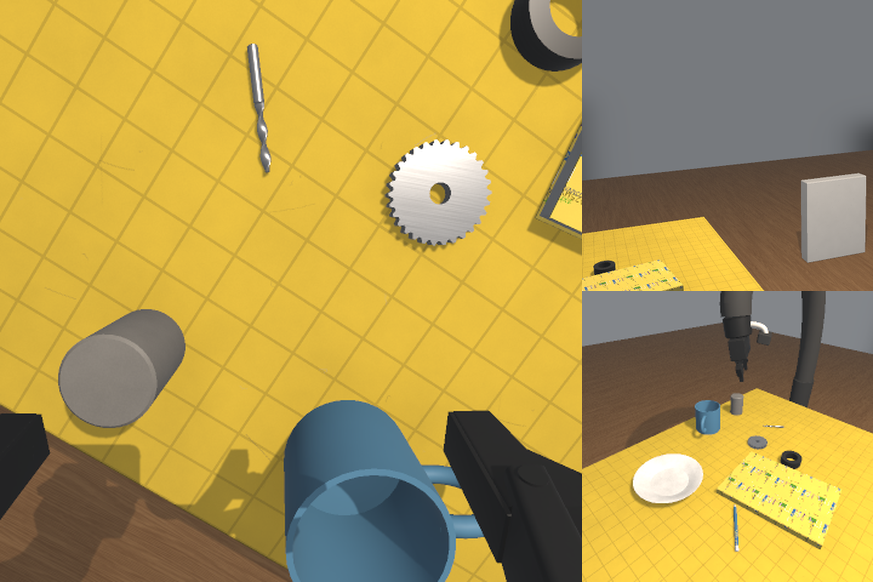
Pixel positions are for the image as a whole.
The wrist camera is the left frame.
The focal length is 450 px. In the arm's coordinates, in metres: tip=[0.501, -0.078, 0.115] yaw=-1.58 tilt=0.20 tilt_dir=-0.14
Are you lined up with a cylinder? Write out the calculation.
Cylinder: pixel (122, 368)
Spot straight below the gripper: (267, 304)
Gap right in the image: about -0.063 m
Gap up in the image: about -0.017 m
Image right, in the arm's axes = (cos(yaw), sin(yaw)) = (cos(-1.58), sin(-1.58)) = (-0.009, -1.000)
Image up, in the arm's axes = (-sin(yaw), cos(yaw)) = (1.000, -0.009)
Move = gap right * image right + gap up * image up = -0.063 * (-0.009, -1.000) + (-0.017) * (1.000, -0.009) = (-0.016, 0.063) m
New position = tip + move = (0.501, -0.078) + (-0.016, 0.063) = (0.485, -0.015) m
Distance to move = sqrt((-0.016)^2 + 0.063^2) = 0.065 m
Lined up (within 0.02 m)? 0.065 >= 0.02, so no
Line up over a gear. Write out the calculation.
Gear: pixel (456, 185)
Spot straight below the gripper: (267, 304)
Gap right in the image: about 0.104 m
Gap up in the image: about 0.066 m
Image right, in the arm's axes = (cos(yaw), sin(yaw)) = (cos(-1.58), sin(-1.58)) = (-0.009, -1.000)
Image up, in the arm's axes = (-sin(yaw), cos(yaw)) = (1.000, -0.009)
Move = gap right * image right + gap up * image up = 0.104 * (-0.009, -1.000) + 0.066 * (1.000, -0.009) = (0.065, -0.105) m
New position = tip + move = (0.501, -0.078) + (0.065, -0.105) = (0.566, -0.183) m
Distance to move = sqrt(0.065^2 + (-0.105)^2) = 0.123 m
Lined up before the move (within 0.02 m)? 0.123 >= 0.02, so no
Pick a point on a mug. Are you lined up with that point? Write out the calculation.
Mug: pixel (367, 508)
Spot straight below the gripper: (267, 304)
Gap right in the image: about 0.059 m
Gap up in the image: about -0.127 m
Image right, in the arm's axes = (cos(yaw), sin(yaw)) = (cos(-1.58), sin(-1.58)) = (-0.009, -1.000)
Image up, in the arm's axes = (-sin(yaw), cos(yaw)) = (1.000, -0.009)
Move = gap right * image right + gap up * image up = 0.059 * (-0.009, -1.000) + (-0.127) * (1.000, -0.009) = (-0.128, -0.058) m
New position = tip + move = (0.501, -0.078) + (-0.128, -0.058) = (0.373, -0.136) m
Distance to move = sqrt((-0.128)^2 + (-0.058)^2) = 0.141 m
Lined up (within 0.02 m)? 0.141 >= 0.02, so no
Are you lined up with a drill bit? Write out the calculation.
Drill bit: pixel (258, 102)
Spot straight below the gripper: (267, 304)
Gap right in the image: about -0.003 m
Gap up in the image: about 0.110 m
Image right, in the arm's axes = (cos(yaw), sin(yaw)) = (cos(-1.58), sin(-1.58)) = (-0.009, -1.000)
Image up, in the arm's axes = (-sin(yaw), cos(yaw)) = (1.000, -0.009)
Move = gap right * image right + gap up * image up = -0.003 * (-0.009, -1.000) + 0.110 * (1.000, -0.009) = (0.110, 0.002) m
New position = tip + move = (0.501, -0.078) + (0.110, 0.002) = (0.611, -0.076) m
Distance to move = sqrt(0.110^2 + 0.002^2) = 0.110 m
Lined up (within 0.02 m)? 0.110 >= 0.02, so no
